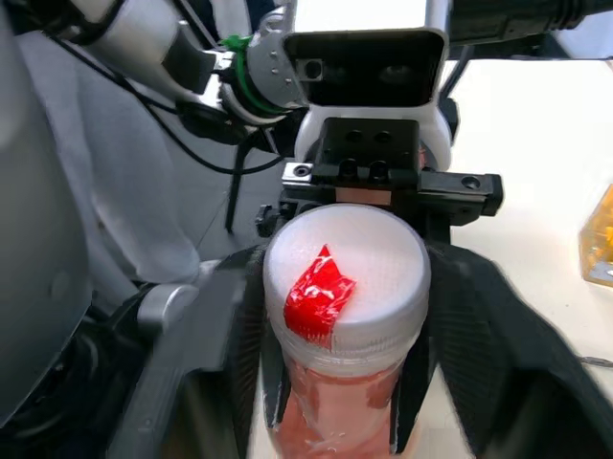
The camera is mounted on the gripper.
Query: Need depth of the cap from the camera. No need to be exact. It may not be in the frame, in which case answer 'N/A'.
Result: approximately 3 inches
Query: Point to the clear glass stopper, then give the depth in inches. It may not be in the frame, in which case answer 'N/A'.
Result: N/A
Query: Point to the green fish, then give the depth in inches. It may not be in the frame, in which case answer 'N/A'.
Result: N/A
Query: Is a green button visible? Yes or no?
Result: no
